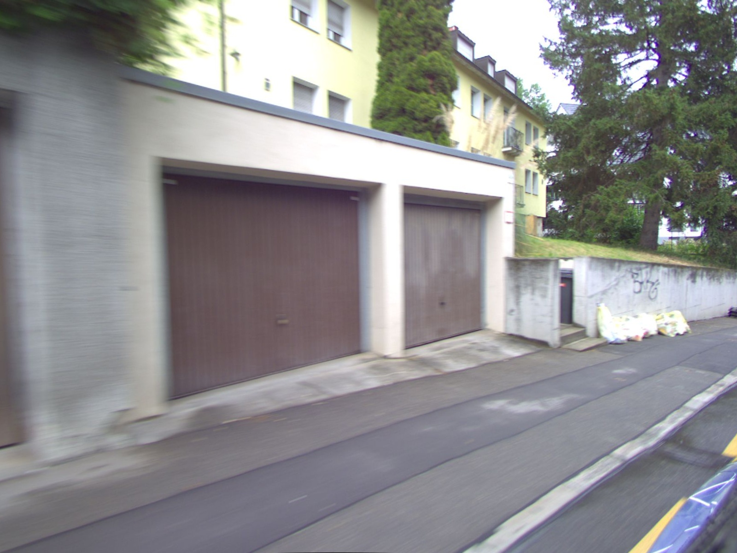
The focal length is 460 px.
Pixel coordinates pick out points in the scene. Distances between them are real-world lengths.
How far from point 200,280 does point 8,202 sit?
1.78 m

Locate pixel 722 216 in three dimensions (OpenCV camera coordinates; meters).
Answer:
(13.74, -2.23, 18.77)

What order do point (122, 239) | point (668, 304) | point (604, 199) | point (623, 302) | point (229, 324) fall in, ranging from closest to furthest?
point (122, 239), point (229, 324), point (623, 302), point (668, 304), point (604, 199)

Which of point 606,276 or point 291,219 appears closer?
point 291,219

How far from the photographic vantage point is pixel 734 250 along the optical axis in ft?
59.5

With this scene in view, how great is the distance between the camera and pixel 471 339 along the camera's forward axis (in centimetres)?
772

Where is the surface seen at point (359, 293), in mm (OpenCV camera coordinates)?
(-123, 218, 6176)

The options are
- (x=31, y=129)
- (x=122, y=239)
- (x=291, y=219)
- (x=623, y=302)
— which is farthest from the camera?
(x=623, y=302)

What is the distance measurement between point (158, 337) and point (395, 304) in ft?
10.3

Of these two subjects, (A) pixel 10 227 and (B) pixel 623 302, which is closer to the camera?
(A) pixel 10 227

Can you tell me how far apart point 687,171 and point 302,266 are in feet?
57.1

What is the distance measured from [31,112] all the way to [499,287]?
7.37 metres

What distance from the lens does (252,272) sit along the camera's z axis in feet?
16.2

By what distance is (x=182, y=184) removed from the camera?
4.34m

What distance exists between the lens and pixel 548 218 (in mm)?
36467

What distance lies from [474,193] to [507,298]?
1953mm

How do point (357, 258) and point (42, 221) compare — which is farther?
point (357, 258)

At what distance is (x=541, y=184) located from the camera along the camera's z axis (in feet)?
100

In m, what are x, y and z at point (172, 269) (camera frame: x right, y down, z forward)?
(-1.89, -0.06, 4.29)

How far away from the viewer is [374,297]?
248 inches

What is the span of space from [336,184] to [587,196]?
21.4 meters

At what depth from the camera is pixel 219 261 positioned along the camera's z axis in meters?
4.65

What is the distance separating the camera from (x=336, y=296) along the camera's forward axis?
587cm
